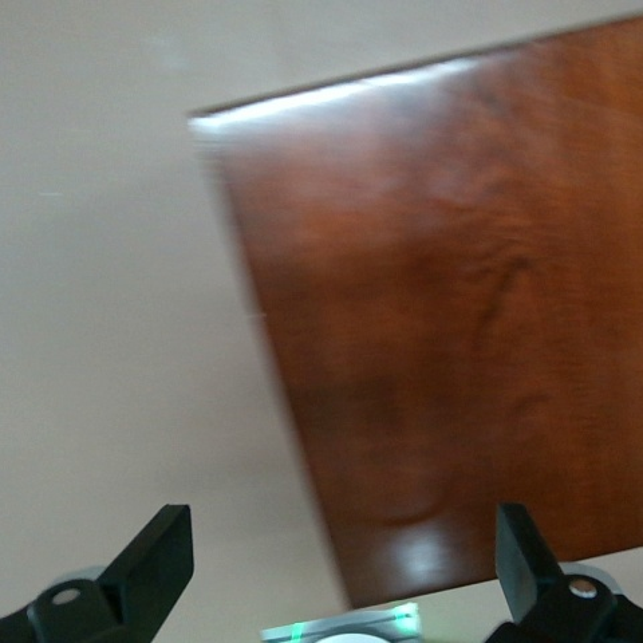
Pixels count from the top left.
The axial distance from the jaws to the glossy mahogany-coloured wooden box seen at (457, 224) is 0.138m.
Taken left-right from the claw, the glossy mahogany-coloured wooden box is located 0.054m right.
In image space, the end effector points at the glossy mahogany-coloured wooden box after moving up.
